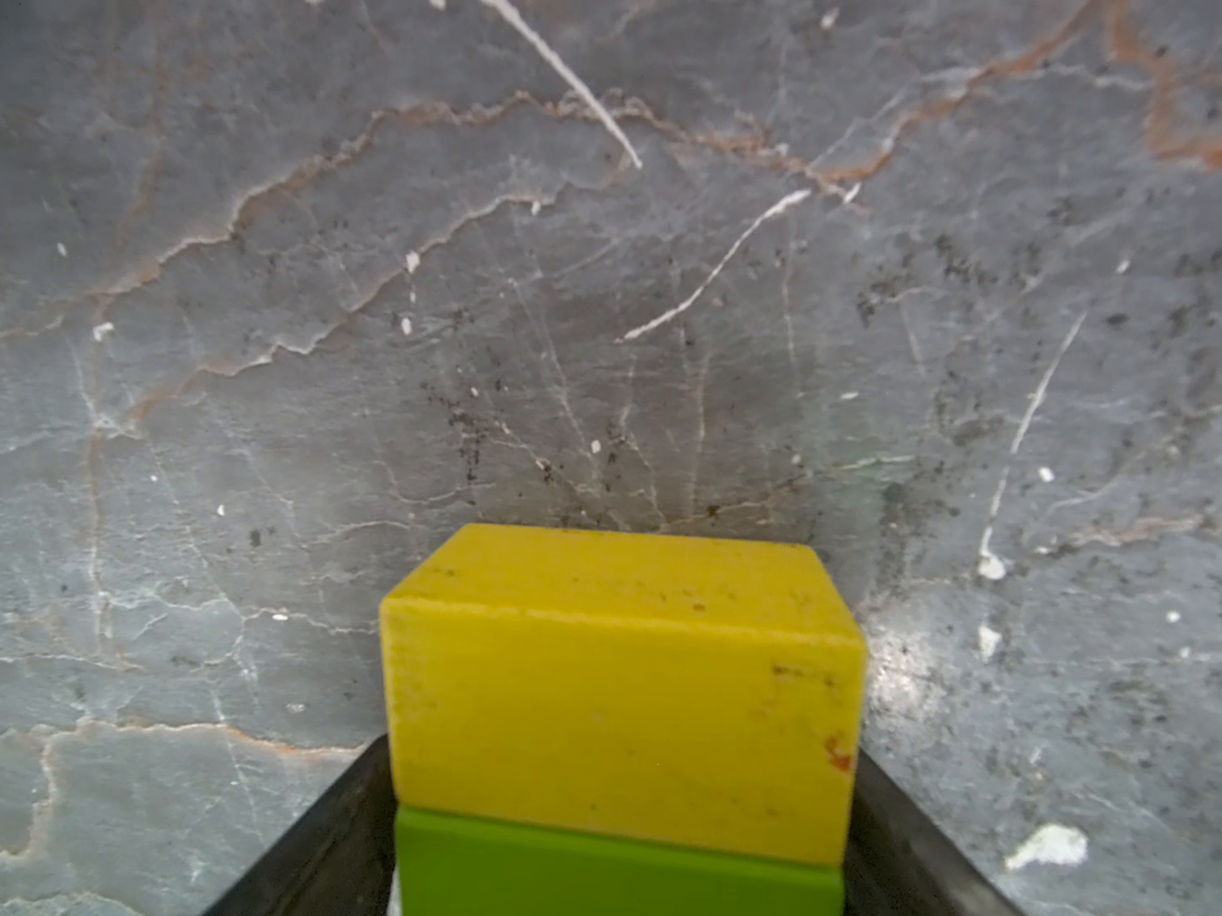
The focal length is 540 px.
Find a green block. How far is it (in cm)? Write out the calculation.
Pixel: (616, 890)
Edge pixels: (403, 888), (843, 888)
Span in pixels = 843 - 403 = 440 px
Physical span ~ 5.8 cm
Depth = focal length * physical span / span in pixels = 540 * 5.8 / 440 = 7.1 cm
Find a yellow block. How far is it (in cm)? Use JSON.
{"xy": [620, 672], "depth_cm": 6.5}
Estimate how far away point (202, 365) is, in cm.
9.8
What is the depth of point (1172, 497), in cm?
7.9
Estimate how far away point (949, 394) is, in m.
0.08
